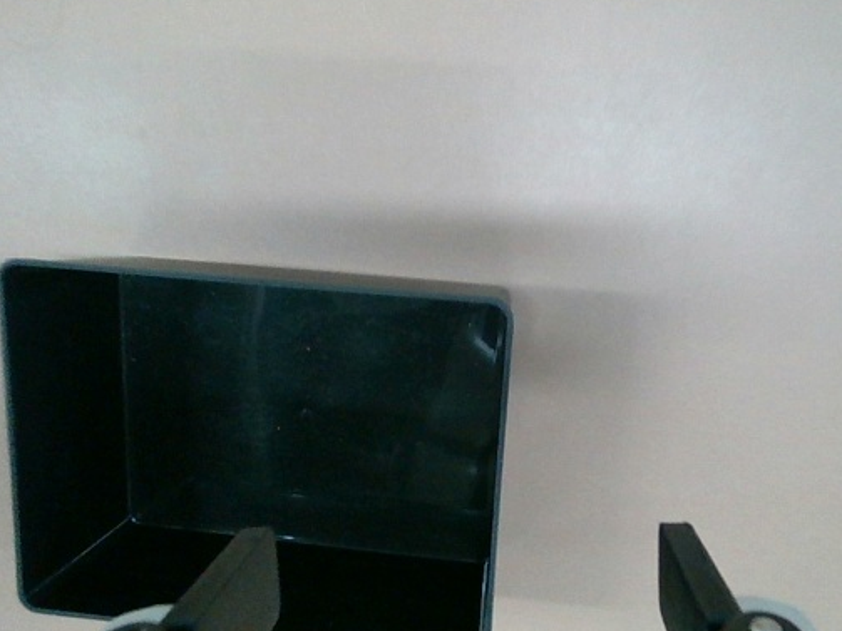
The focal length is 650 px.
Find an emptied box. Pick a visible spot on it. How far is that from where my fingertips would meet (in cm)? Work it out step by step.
Where the fingertips would meet: pixel (468, 534), depth ≈ 16.4 cm
Emptied box: pixel (196, 404), depth ≈ 51.2 cm
Forward = object depth - fingertip depth = 51.2 - 16.4 = 34.8 cm
Right of the fingertips ≈ -23.9 cm
Down from the fingertips ≈ 2.4 cm
Distance = √(forward² + right² + down²) = √(34.8² + (-23.9)² + 2.4²) = 42.3 cm
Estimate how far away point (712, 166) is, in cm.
44.5
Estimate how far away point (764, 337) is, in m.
0.461
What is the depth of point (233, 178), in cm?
47.6
